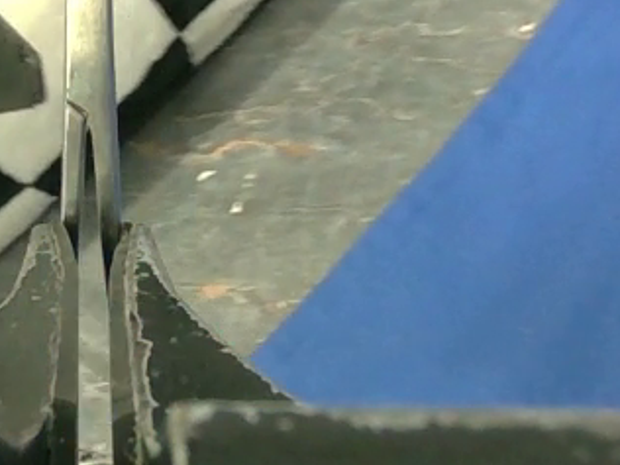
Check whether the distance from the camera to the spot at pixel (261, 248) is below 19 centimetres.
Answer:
Nope
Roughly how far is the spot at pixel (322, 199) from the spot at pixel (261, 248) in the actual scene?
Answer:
About 4.3 centimetres
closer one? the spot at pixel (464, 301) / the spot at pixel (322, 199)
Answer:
The spot at pixel (464, 301)
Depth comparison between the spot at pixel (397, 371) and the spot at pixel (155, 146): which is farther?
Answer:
The spot at pixel (155, 146)
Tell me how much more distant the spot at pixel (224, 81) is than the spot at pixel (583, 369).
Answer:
About 24.9 centimetres
